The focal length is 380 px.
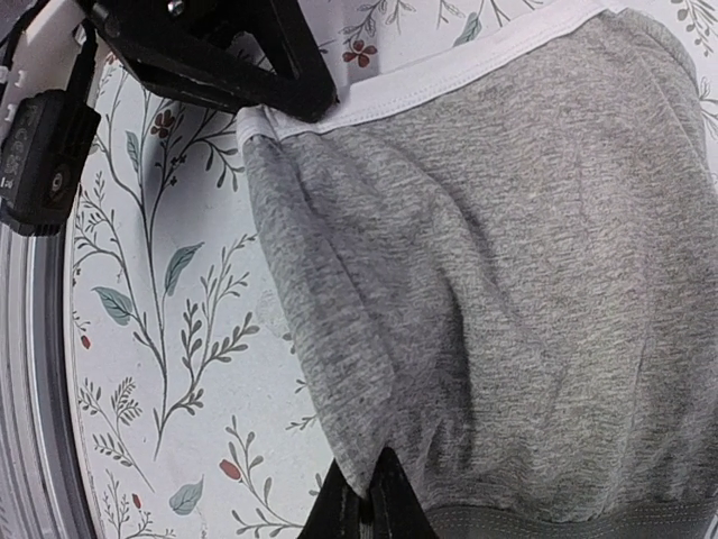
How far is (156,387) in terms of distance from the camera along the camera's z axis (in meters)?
0.151

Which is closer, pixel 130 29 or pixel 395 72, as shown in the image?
pixel 130 29

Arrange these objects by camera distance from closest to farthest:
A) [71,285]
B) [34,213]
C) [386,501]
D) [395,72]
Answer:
[386,501], [34,213], [395,72], [71,285]

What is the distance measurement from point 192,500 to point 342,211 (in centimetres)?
14.5

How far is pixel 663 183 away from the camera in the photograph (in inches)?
4.10

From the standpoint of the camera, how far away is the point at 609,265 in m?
0.107

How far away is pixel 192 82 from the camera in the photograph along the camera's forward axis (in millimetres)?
124

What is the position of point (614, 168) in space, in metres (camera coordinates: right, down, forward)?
(0.088, -0.034, 0.110)

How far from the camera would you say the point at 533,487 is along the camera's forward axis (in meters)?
0.108

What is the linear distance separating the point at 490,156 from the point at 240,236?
101 millimetres

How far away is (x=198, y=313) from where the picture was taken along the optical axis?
150 millimetres

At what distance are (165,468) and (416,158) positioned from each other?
175 millimetres

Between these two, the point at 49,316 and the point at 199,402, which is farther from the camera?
the point at 49,316

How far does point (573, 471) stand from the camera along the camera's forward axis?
0.104 meters

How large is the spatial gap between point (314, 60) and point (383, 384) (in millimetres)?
113

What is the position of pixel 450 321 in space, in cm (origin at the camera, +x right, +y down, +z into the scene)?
(2.9, 1.8, 12.1)

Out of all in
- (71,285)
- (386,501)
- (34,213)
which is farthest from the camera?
(71,285)

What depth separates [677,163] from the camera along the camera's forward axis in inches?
4.02

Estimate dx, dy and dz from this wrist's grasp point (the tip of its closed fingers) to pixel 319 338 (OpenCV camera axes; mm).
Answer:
(-12, -33, 7)

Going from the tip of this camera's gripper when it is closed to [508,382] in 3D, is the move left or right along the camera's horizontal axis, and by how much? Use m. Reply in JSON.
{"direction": "right", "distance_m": 0.047}

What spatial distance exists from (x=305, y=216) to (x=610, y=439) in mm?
130

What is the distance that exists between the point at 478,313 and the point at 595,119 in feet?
0.274

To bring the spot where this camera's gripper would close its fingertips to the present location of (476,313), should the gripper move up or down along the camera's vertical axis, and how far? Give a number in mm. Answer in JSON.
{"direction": "up", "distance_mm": 37}

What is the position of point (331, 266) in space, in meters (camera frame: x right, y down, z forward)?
(-0.009, 0.000, 0.115)

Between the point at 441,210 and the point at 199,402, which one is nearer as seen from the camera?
the point at 441,210

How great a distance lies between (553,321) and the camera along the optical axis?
0.370 ft

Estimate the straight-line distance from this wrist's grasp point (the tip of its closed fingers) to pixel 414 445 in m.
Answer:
0.026
